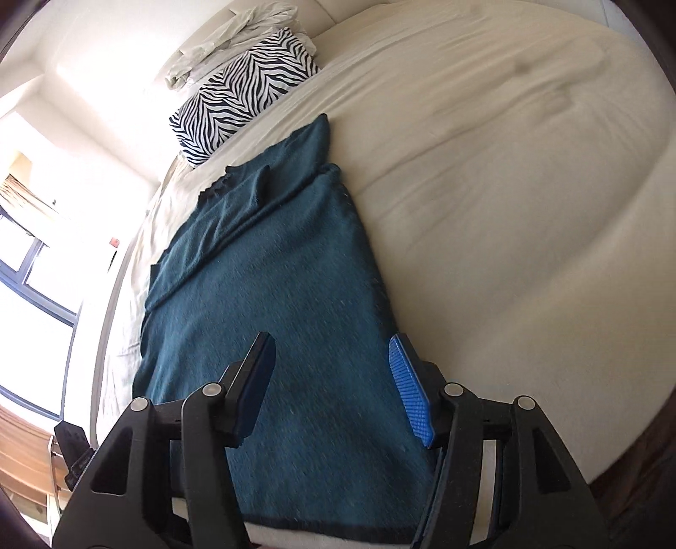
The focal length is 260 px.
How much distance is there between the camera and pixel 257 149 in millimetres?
423

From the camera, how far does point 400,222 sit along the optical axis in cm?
17.3

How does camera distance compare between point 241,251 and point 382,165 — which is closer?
point 382,165

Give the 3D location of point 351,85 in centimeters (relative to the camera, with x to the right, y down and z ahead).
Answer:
(3.1, -30.0, 34.6)

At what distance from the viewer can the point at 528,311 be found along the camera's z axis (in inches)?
4.02

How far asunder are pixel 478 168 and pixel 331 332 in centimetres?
15.2

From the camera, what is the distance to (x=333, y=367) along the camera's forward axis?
151 millimetres

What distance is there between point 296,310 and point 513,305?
0.14m

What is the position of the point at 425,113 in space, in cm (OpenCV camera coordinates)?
(9.2, -15.5, 21.3)

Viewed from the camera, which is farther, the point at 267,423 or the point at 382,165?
the point at 382,165

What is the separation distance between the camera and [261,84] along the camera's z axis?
0.59m

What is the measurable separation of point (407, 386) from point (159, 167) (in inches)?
91.80

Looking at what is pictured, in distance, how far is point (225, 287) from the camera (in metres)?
0.26

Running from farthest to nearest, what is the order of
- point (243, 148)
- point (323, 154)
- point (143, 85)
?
point (143, 85)
point (243, 148)
point (323, 154)

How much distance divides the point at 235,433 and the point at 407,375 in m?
0.05

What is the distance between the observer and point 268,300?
212 millimetres

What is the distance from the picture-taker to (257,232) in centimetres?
27.0

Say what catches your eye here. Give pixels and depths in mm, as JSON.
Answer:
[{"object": "sweater", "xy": [270, 304], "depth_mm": 208}]
